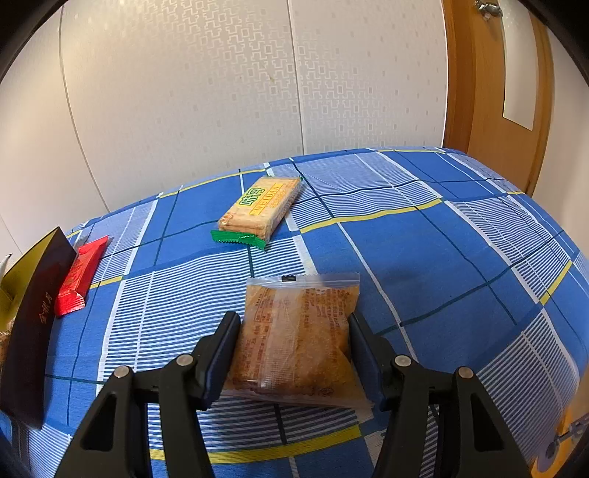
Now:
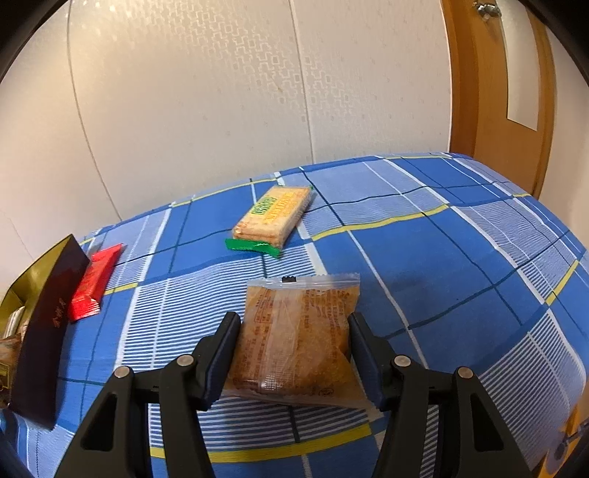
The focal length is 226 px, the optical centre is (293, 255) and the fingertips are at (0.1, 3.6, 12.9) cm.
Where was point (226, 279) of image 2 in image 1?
[211, 272]
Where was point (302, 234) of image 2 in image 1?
[290, 226]
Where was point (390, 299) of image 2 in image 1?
[382, 294]
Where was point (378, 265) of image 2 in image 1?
[369, 259]
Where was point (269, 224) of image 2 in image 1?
[256, 215]
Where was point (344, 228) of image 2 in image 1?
[334, 220]
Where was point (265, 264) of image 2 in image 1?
[251, 257]
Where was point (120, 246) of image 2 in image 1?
[106, 239]
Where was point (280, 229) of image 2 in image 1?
[267, 220]
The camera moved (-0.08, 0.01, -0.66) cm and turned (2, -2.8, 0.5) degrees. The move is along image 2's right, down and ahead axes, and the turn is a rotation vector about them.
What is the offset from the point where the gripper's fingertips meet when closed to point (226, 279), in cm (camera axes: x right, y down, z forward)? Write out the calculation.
In image 1: (211, 272)
Lens distortion: small
With the camera's turn undone = (211, 272) rotated by (-2, 2.8, -0.5) degrees = (223, 280)
Parallax in x = 223 − 226 = -3 px, too small to triangulate
Depth by eye ≈ 17.8 cm
Right of the camera ≈ -5.5 cm
Down from the camera ≈ 1.9 cm
Offset = (right, down, depth) − fingertips = (-5.5, 1.9, 17.8) − (0.1, 3.6, 12.9) = (-5.6, -1.7, 4.9) cm
If I closed now, would that point be between the fingertips? no
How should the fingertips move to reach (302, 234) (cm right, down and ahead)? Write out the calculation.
In image 1: (290, 226)
Lens distortion: small
With the camera's turn undone = (290, 226) rotated by (-2, 2.8, -0.5) degrees = (301, 234)
Parallax in x = 301 − 302 = -1 px, too small to triangulate
Depth by eye ≈ 20.8 cm
Right of the camera = (x − centre x) × depth / focal length = (302 − 293) × 20.8 / 226 = 0.8 cm
Down from the camera = (y − centre y) × depth / focal length = (234 − 255) × 20.8 / 226 = -1.9 cm
Offset = (right, down, depth) − fingertips = (0.8, -1.9, 20.8) − (0.1, 3.6, 12.9) = (0.7, -5.5, 7.9) cm
If I closed now, would that point be between the fingertips? no
